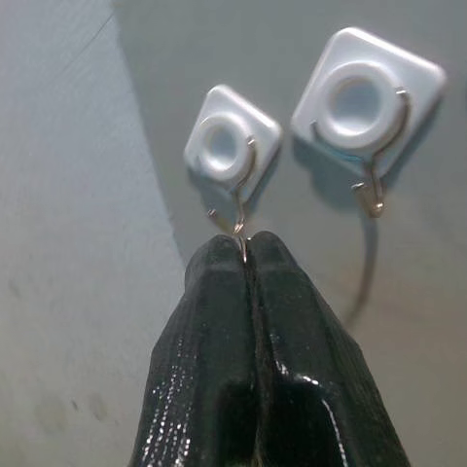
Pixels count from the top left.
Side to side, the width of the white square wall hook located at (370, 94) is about 4.3 centimeters.
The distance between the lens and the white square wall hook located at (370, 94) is 13.7 centimeters.
